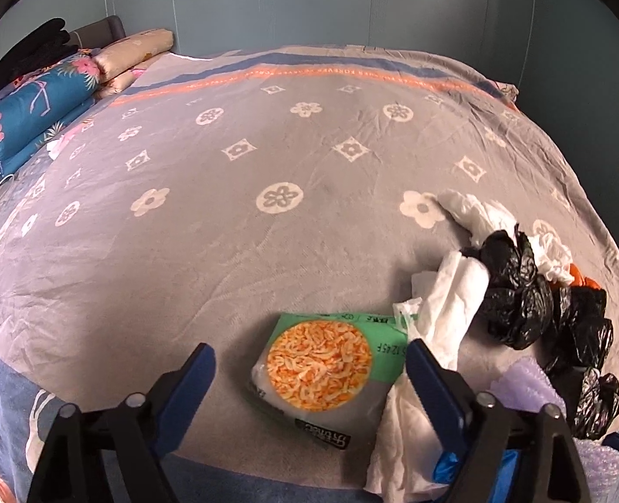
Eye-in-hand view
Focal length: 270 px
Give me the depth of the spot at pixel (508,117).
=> 340 millimetres
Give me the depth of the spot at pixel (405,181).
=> 257 millimetres
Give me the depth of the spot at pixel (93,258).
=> 205 millimetres
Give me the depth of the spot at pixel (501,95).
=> 435 millimetres
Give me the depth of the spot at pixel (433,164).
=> 275 millimetres
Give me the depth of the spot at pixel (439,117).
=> 332 millimetres
